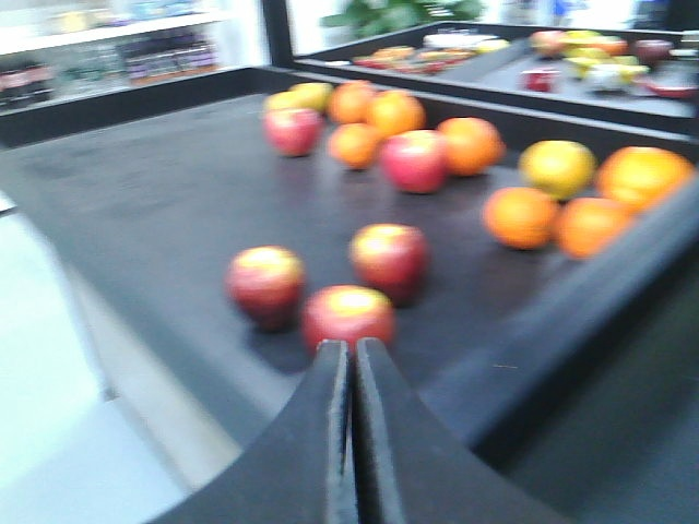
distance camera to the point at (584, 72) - 136.5 centimeters
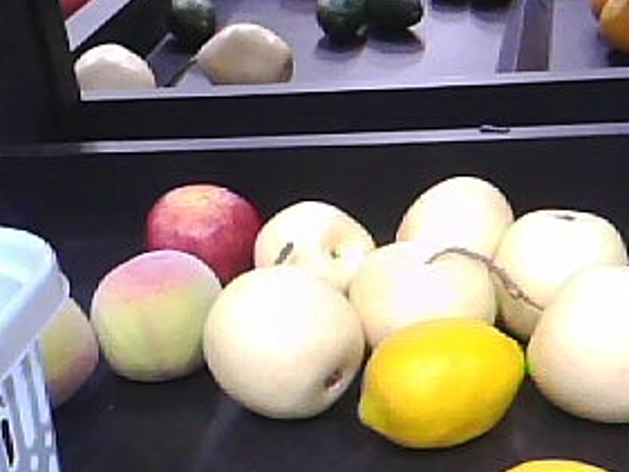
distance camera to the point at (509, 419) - 58.6 centimeters
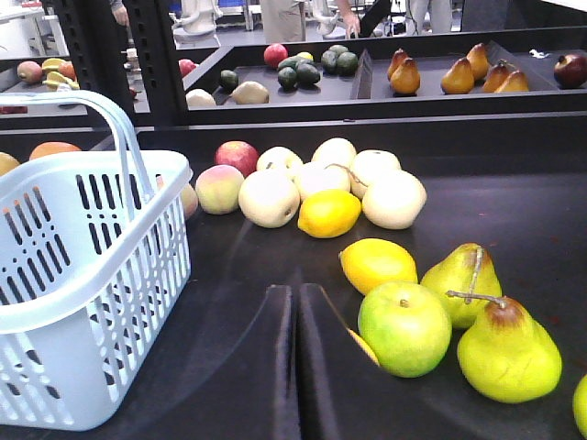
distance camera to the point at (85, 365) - 34.9 centimeters
